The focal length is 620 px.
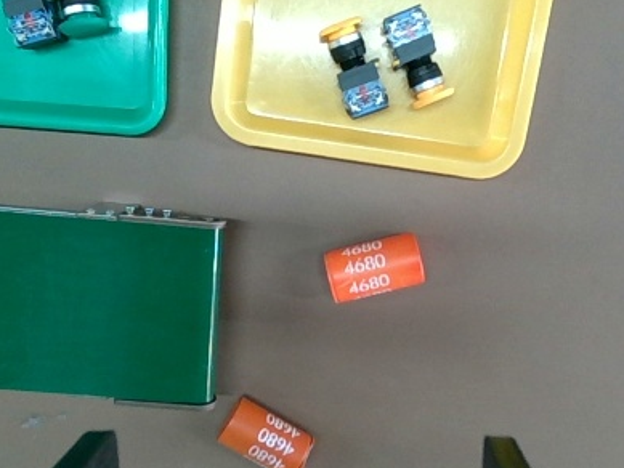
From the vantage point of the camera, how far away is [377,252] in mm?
532

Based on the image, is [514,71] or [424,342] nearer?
[514,71]

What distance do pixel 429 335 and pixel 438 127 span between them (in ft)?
0.636

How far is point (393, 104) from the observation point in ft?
1.766

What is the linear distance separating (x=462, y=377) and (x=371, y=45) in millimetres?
319

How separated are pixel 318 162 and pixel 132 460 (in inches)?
13.46

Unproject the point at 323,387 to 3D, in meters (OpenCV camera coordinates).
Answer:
(0.012, 0.146, 0.594)

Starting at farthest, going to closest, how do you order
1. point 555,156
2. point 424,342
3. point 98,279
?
point 424,342 → point 555,156 → point 98,279

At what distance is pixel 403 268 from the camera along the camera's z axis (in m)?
0.529

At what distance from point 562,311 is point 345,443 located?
24.3cm

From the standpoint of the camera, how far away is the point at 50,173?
56.1cm

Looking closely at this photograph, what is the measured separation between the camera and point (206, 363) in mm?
521

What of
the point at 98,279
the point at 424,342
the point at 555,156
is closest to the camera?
the point at 98,279

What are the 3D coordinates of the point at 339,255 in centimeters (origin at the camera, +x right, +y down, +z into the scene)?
(2.4, 1.9, 53.8)

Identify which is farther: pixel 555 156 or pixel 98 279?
pixel 555 156

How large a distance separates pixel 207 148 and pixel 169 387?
0.677ft

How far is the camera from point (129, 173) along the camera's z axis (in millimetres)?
559

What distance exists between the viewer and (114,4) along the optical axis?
1.741 feet

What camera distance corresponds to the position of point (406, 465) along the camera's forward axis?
60.8cm

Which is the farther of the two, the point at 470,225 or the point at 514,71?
the point at 470,225

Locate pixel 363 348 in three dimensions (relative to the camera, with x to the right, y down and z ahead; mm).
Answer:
(49, 108, 585)

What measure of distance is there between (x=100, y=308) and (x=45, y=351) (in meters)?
0.059

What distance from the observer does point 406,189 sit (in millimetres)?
553
